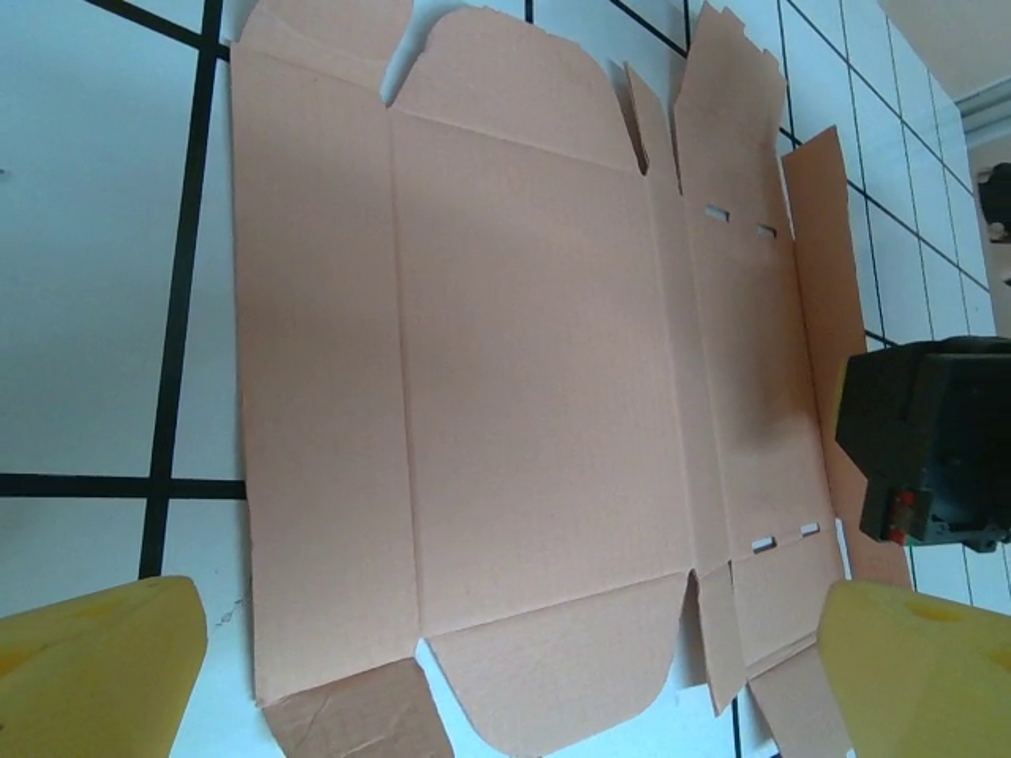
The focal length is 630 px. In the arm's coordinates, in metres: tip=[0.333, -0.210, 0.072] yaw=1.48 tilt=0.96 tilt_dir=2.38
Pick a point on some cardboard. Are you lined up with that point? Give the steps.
Cardboard: pixel (531, 406)
Where the gripper would land, going straight down: (324, 585)
Offset right in the picture: about 0.062 m
Offset up in the picture: about 0.049 m
Picture right, in the arm's axes = (cos(yaw), sin(yaw)) = (cos(1.48), sin(1.48)) = (0.091, 0.996)
Picture up, in the arm's axes = (-sin(yaw), cos(yaw)) = (-0.996, 0.091)
Move = offset right * picture right + offset up * picture up = 0.062 * (0.091, 0.996) + 0.049 * (-0.996, 0.091) = (-0.043, 0.066) m
Goal = tip + move = (0.333, -0.210) + (-0.043, 0.066) = (0.290, -0.144) m
Length of the move = sqrt((-0.043)^2 + 0.066^2) = 0.079 m
Lined up (within 0.02 m)? 0.079 >= 0.02, so no
